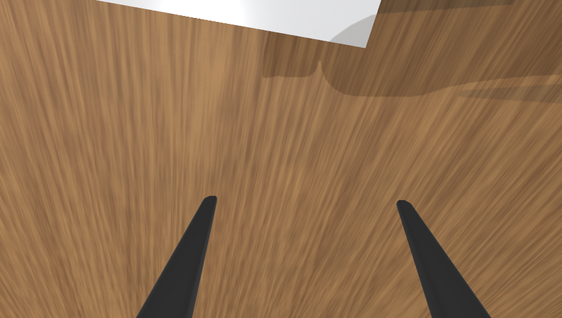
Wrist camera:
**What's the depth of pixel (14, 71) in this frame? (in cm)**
~17.9 centimeters.

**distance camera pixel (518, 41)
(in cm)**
~17.1 centimeters.

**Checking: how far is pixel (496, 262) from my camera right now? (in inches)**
~11.4 inches.

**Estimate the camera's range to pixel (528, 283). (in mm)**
~310 millimeters.

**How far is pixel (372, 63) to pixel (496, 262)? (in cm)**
~23.6 centimeters.

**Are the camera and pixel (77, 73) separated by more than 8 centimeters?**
Yes.

